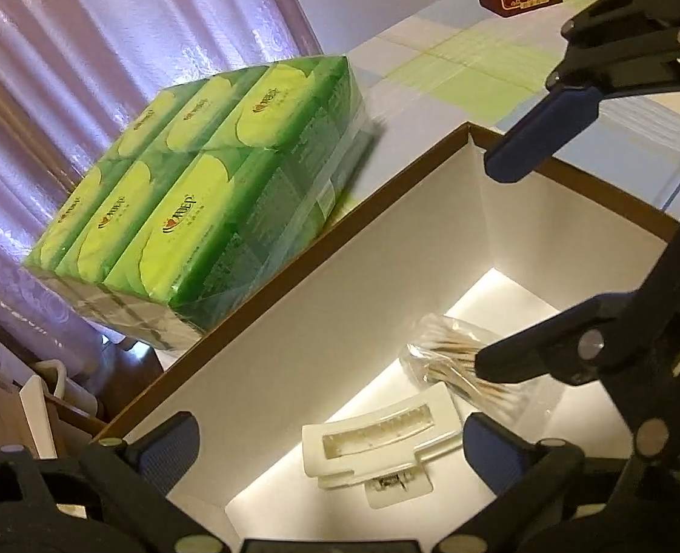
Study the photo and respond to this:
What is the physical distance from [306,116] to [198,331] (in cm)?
17.7

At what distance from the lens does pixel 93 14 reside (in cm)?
96.2

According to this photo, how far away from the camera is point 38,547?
4.8cm

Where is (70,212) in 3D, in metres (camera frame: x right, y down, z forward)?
(-0.251, -0.064, 0.368)

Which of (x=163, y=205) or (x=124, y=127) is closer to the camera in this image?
(x=163, y=205)

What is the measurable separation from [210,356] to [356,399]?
0.107 meters

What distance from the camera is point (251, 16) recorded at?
1.243 meters

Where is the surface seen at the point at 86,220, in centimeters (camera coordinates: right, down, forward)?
(-21.5, -5.1, 34.3)

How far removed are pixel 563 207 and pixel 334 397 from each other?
0.526 ft

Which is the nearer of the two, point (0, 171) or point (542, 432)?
point (542, 432)

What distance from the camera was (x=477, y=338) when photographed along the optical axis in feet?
0.784

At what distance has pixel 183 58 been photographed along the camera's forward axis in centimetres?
120.1

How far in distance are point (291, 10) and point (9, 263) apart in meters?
1.180

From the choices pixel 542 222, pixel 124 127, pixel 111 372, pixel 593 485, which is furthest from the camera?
pixel 111 372

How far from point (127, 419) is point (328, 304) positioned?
0.108 m

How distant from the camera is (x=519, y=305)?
27.0cm

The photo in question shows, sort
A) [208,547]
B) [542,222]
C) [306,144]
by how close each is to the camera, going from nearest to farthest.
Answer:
[208,547]
[542,222]
[306,144]

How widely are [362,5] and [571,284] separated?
3.665 feet

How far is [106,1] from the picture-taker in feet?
3.172

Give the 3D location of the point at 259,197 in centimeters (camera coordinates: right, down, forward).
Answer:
(-5.3, -5.2, 29.1)

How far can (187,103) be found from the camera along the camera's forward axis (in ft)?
1.352

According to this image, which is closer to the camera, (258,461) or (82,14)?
(258,461)

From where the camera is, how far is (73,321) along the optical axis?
133.9 centimetres
